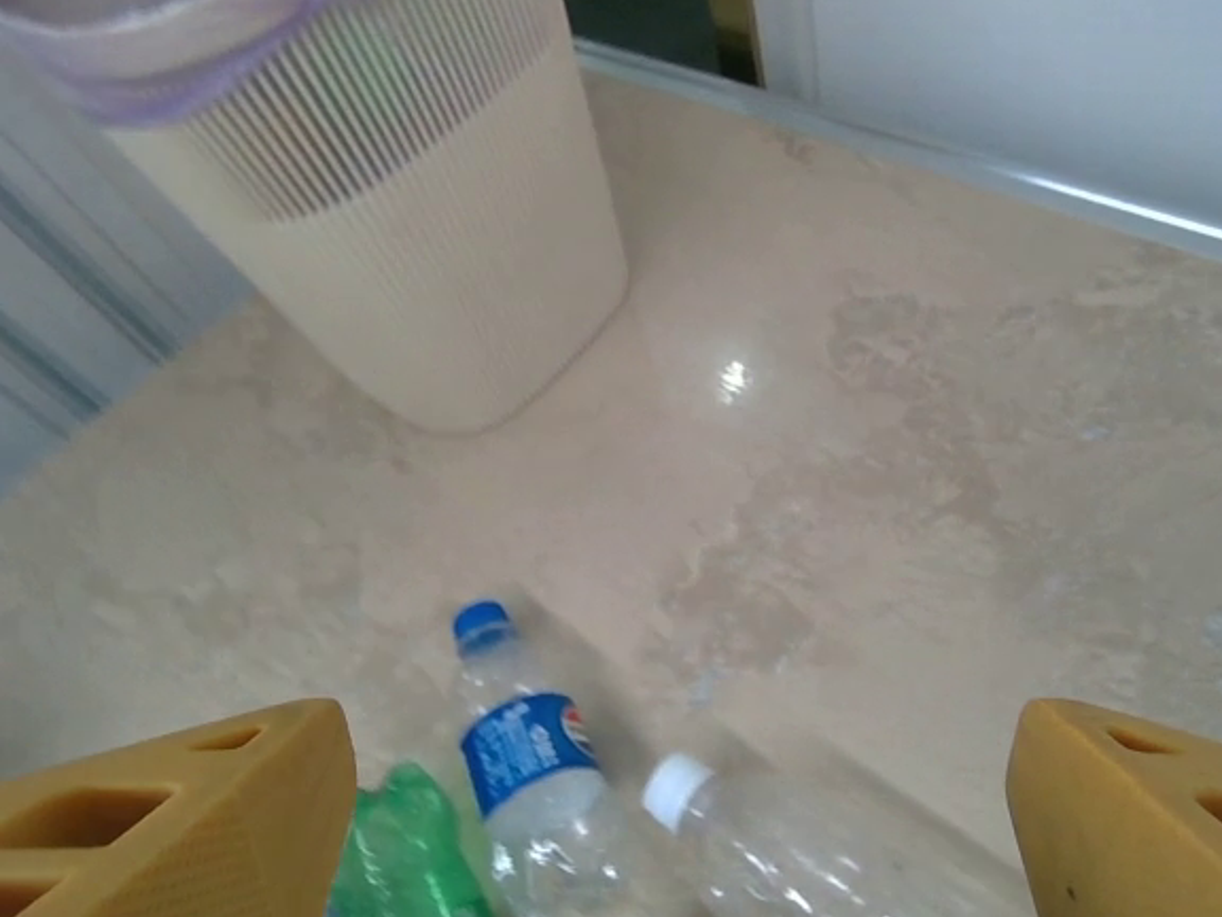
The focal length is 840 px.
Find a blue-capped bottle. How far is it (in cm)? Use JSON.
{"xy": [554, 818], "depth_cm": 35.5}
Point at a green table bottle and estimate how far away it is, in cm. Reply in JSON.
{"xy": [408, 892], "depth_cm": 35.0}
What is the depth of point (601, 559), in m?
0.48
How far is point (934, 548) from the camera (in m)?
0.44
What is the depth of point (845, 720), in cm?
40.2
